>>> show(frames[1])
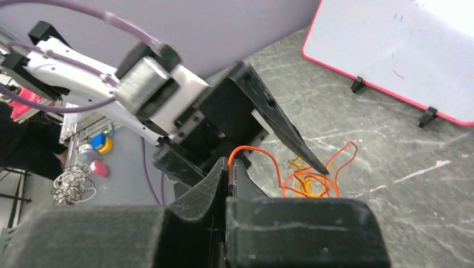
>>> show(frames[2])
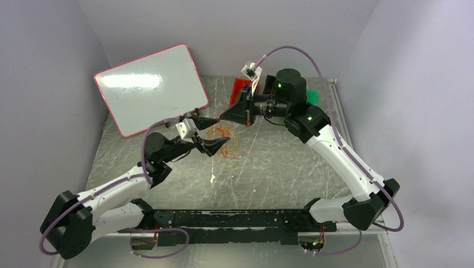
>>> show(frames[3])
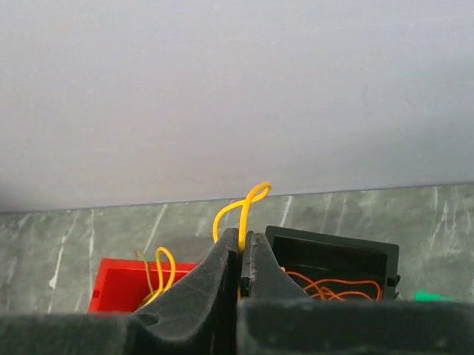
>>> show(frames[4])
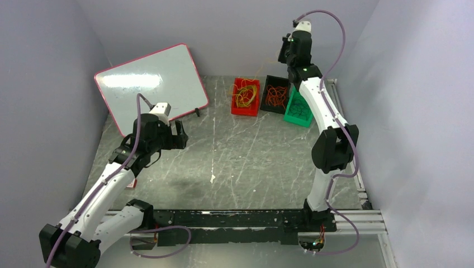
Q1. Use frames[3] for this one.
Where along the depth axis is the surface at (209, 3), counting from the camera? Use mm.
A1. 289 millimetres

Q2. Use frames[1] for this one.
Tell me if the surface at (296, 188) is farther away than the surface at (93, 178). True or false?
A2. False

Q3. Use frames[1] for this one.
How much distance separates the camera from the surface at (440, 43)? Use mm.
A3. 423 millimetres

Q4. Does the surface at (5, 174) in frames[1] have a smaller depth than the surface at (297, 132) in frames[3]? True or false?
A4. False

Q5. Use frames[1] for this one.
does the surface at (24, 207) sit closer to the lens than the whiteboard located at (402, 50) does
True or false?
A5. False

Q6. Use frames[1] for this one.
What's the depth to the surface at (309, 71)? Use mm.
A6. 637 millimetres

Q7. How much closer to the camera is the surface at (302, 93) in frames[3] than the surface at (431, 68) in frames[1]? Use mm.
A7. 75 millimetres

